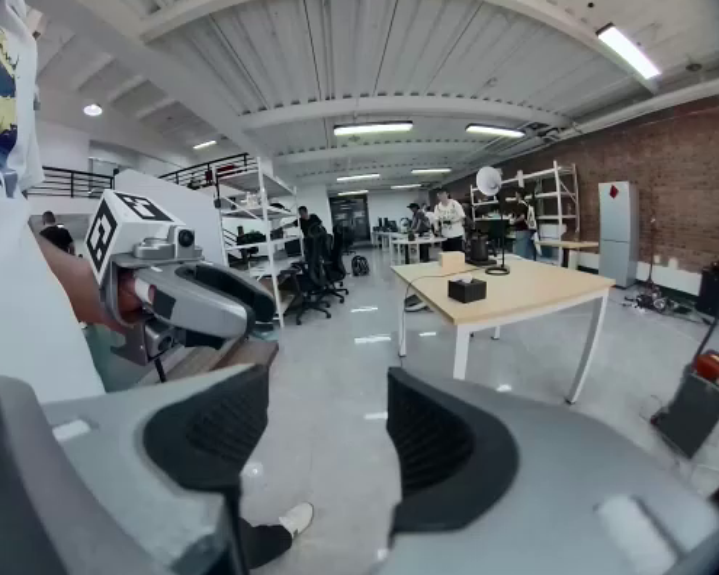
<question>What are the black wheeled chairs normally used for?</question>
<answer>Sitting at a desk</answer>
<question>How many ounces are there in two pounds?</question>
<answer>There are 32 ounces in two pounds.</answer>
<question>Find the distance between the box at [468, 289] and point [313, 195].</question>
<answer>489 cm.</answer>
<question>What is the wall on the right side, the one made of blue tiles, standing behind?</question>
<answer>The wall on the right is made of reddish-brown brick, not blue tiles, and it is behind the fridge-like cabinet and shelves.</answer>
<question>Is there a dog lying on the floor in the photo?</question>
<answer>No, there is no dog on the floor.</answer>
